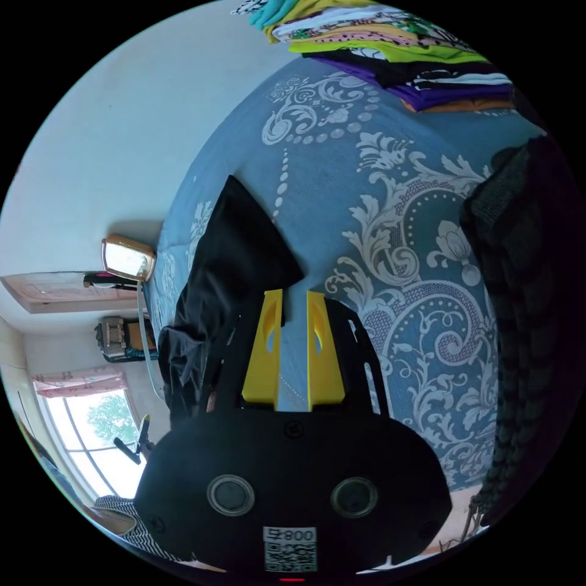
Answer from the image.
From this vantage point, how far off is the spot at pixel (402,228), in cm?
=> around 16.5 centimeters
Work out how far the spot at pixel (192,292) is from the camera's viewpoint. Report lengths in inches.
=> around 17.9 inches
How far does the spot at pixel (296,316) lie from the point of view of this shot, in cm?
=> around 26.1 centimeters
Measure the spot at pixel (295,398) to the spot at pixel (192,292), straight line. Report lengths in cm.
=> around 40.2 centimeters
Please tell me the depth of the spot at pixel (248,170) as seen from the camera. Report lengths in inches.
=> around 12.8 inches
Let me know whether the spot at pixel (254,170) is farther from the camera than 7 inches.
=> yes
